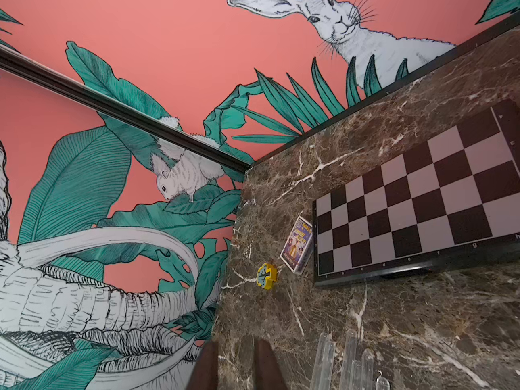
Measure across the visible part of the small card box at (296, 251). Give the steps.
True span ≈ 8.9 cm
Endpoints: (289, 268), (309, 222)
Apparent span = √((309 − 289)² + (268 − 222)²) = 50 px
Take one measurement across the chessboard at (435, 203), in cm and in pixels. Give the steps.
True span ≈ 14.4 cm
Endpoints: (425, 141), (446, 267)
Apparent span = √((446 − 425)² + (267 − 141)²) = 128 px
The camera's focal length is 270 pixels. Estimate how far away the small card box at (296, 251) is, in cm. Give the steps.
Depth = focal length × true span / apparent span = 270 × 8.9 / 50 = 48.1 cm
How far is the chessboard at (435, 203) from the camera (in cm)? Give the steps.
Depth = focal length × true span / apparent span = 270 × 14.4 / 128 = 30.4 cm
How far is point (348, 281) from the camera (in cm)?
38.1
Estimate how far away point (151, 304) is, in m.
0.738
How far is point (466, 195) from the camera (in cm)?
28.2
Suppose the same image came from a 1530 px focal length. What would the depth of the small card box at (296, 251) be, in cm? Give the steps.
Depth = focal length × true span / apparent span = 1530 × 8.9 / 50 = 272.3 cm
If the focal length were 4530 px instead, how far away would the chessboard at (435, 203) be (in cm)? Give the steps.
Depth = focal length × true span / apparent span = 4530 × 14.4 / 128 = 509.6 cm
